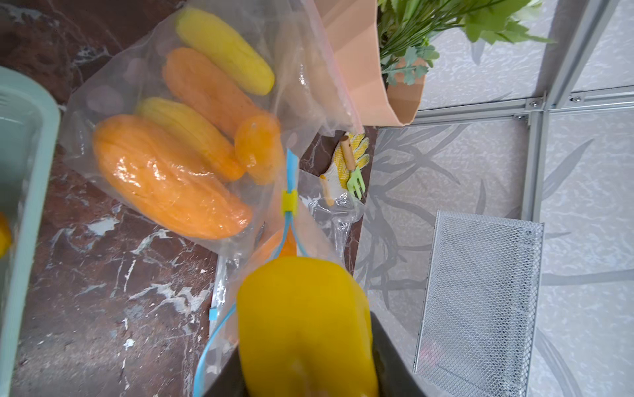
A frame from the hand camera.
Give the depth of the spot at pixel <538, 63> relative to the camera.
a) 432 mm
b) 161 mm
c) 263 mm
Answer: a
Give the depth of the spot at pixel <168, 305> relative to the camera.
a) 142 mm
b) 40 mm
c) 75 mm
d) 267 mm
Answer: d
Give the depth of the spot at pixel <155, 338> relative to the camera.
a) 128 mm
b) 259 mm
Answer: b
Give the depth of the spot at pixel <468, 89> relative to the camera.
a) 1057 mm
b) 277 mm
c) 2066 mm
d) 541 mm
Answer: d
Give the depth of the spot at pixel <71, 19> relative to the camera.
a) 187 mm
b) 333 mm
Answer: a
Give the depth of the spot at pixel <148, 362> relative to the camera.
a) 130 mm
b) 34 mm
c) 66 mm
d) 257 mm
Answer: d
